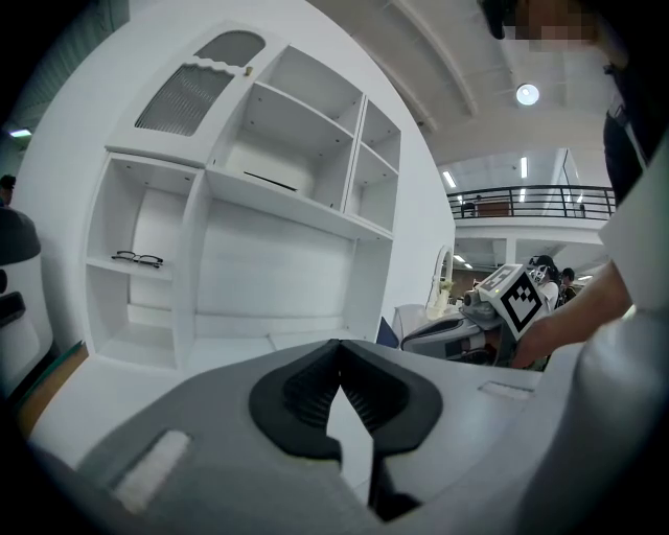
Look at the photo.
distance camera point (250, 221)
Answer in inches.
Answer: That's 21.7 in.
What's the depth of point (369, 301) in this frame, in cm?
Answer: I'd estimate 72.4 cm.
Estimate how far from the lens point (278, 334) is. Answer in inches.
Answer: 24.2 in.
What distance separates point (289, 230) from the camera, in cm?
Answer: Its depth is about 64.7 cm.
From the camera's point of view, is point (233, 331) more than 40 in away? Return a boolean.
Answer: False
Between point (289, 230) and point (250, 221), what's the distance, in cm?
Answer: About 16.2 cm.
